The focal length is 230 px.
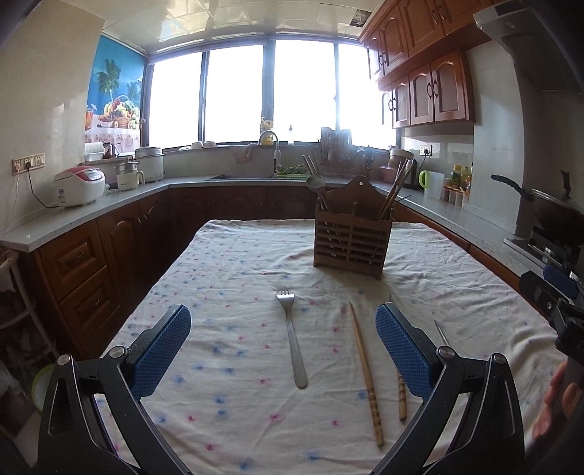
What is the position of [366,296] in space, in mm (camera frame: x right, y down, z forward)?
(144, 95, 352)

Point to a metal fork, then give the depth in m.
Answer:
(292, 344), 0.258 m

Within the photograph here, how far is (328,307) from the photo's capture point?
1.074 ft

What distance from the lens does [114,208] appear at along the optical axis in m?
0.884

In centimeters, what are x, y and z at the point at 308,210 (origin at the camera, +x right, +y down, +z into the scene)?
(18.4, -19.2, 145.7)

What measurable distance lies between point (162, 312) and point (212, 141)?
6.404ft

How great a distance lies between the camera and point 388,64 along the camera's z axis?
3.775ft

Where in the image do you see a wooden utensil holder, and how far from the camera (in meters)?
(351, 235), 0.401 meters

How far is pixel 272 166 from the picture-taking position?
1857 millimetres

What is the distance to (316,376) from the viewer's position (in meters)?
0.211

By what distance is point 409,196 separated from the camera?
1.102 metres

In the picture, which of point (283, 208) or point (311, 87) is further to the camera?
point (311, 87)

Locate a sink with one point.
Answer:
[252, 177]

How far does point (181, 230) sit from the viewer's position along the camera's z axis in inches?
60.29

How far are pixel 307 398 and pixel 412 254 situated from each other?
0.460 metres

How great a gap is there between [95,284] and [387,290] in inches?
43.23

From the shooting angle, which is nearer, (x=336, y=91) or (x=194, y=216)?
(x=194, y=216)

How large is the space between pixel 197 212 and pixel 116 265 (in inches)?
27.46

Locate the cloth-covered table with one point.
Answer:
[226, 263]

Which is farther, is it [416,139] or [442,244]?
[416,139]

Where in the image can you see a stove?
(552, 248)

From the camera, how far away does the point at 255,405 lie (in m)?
0.175

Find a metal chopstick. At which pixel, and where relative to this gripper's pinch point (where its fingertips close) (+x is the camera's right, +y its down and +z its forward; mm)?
[441, 333], offset (236, 102, 117)
